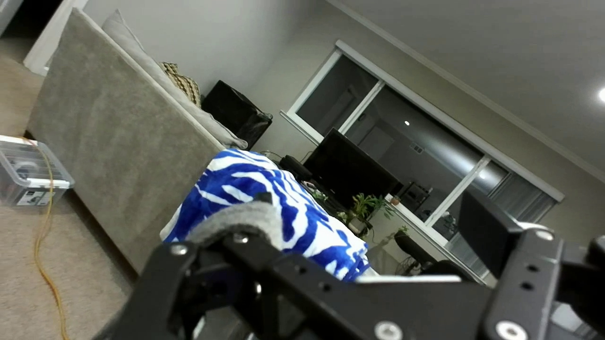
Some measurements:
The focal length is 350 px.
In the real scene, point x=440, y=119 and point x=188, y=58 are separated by 2.89 m, point to point.
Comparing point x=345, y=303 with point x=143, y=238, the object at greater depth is point x=143, y=238.
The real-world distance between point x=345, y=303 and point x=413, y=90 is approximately 4.42 m.
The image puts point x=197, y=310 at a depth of 0.11 m.
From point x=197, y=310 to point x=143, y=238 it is 1.46 m.
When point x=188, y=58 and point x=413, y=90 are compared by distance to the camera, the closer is point x=188, y=58.
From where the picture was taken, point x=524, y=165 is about 3.73 m away.
